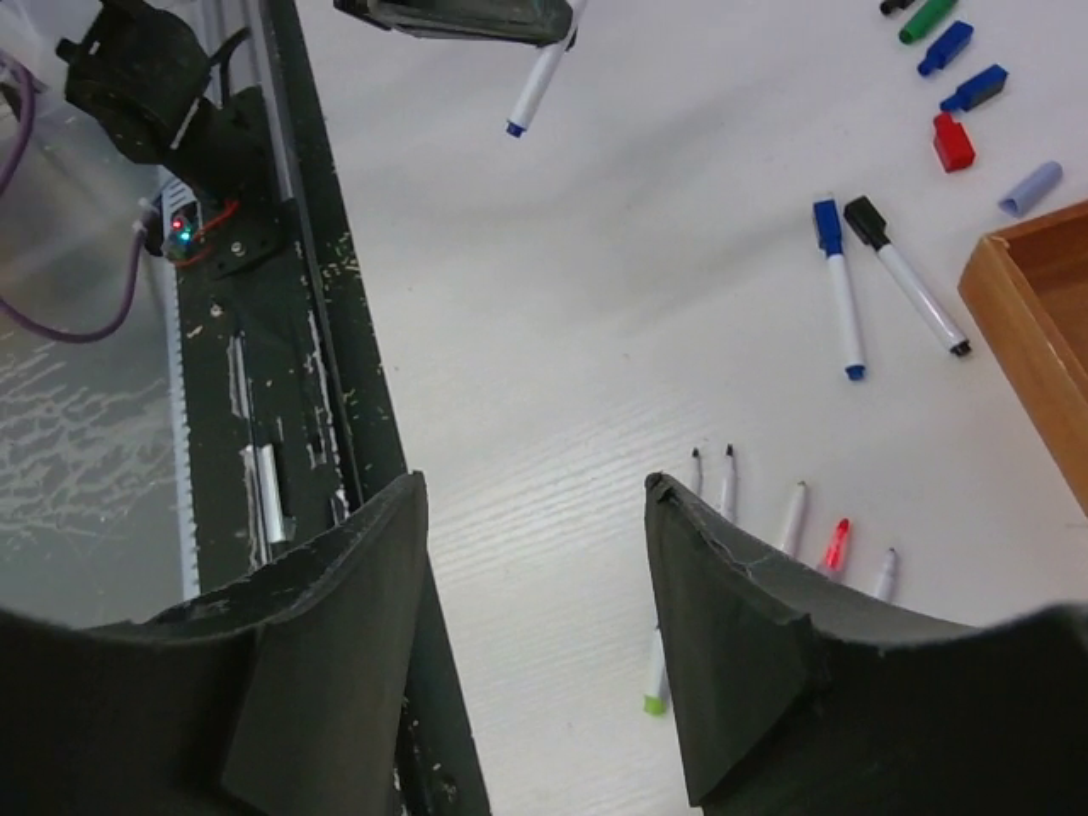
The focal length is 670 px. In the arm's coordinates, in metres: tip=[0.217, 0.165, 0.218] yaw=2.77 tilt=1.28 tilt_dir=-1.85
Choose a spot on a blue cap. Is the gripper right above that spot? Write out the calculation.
Blue cap: pixel (825, 211)
Spot straight below the gripper: (663, 589)
Error right in the picture ≈ 0.107 m
Error up in the picture ≈ 0.200 m
Picture right, in the arm's axes = (cos(yaw), sin(yaw)) = (cos(2.77), sin(2.77)) = (-0.932, 0.363)
Picture up, in the arm's axes = (-sin(yaw), cos(yaw)) = (-0.363, -0.932)
Move = error right * picture right + error up * picture up = 0.107 * (-0.932, 0.363) + 0.200 * (-0.363, -0.932) = (-0.172, -0.148) m
New position = tip + move = (0.217, 0.165) + (-0.172, -0.148) = (0.045, 0.017) m
Length of the move = sqrt((-0.172)^2 + (-0.148)^2) = 0.227 m
Lined up (within 0.02 m)? 0.227 >= 0.02, so no
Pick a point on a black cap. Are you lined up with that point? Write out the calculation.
Black cap: pixel (862, 216)
Spot straight below the gripper: (663, 589)
Error right in the picture ≈ 0.125 m
Error up in the picture ≈ 0.192 m
Picture right, in the arm's axes = (cos(yaw), sin(yaw)) = (cos(2.77), sin(2.77)) = (-0.932, 0.363)
Picture up, in the arm's axes = (-sin(yaw), cos(yaw)) = (-0.363, -0.932)
Move = error right * picture right + error up * picture up = 0.125 * (-0.932, 0.363) + 0.192 * (-0.363, -0.932) = (-0.186, -0.134) m
New position = tip + move = (0.217, 0.165) + (-0.186, -0.134) = (0.031, 0.031) m
Length of the move = sqrt((-0.186)^2 + (-0.134)^2) = 0.229 m
Lined up (within 0.02 m)? 0.229 >= 0.02, so no
